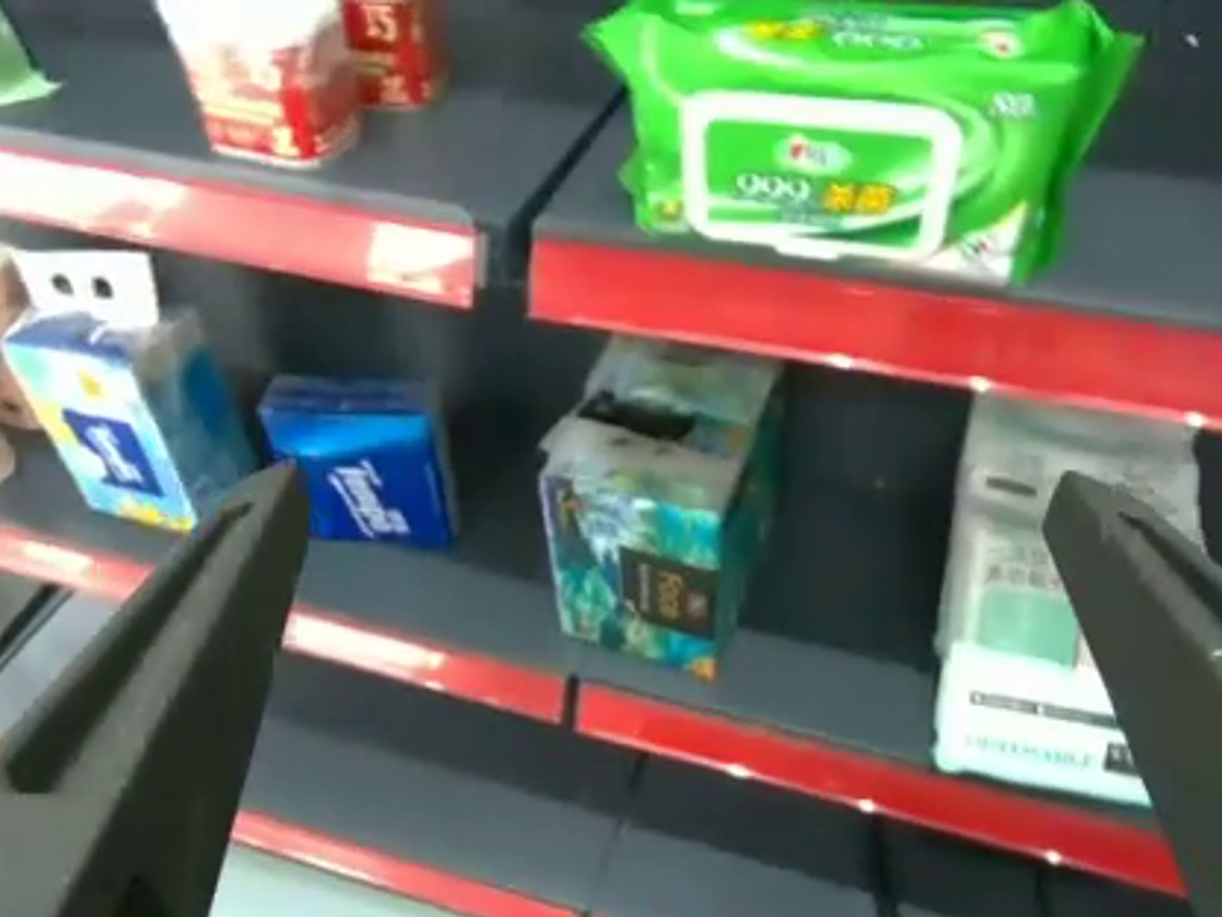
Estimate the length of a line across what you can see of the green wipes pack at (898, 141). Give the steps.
Physical size ≈ 18.6 cm
Opposite edges: (638, 141), (1088, 141)
Size in the image = 1088 - 638 = 450 px
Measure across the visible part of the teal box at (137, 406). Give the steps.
Physical size ≈ 15.2 cm
Opposite edges: (59, 450), (213, 364)
Size in the image = √((213 - 59)² + (450 - 364)²) = 176 px
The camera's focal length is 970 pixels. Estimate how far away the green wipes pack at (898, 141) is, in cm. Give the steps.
Depth = focal length × physical size / size in the image = 970 × 18.6 / 450 = 40.1 cm
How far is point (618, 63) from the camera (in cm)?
41.9
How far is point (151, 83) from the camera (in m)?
0.596
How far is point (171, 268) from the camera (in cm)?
96.5
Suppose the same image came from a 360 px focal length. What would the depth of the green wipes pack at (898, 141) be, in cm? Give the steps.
Depth = focal length × physical size / size in the image = 360 × 18.6 / 450 = 14.9 cm
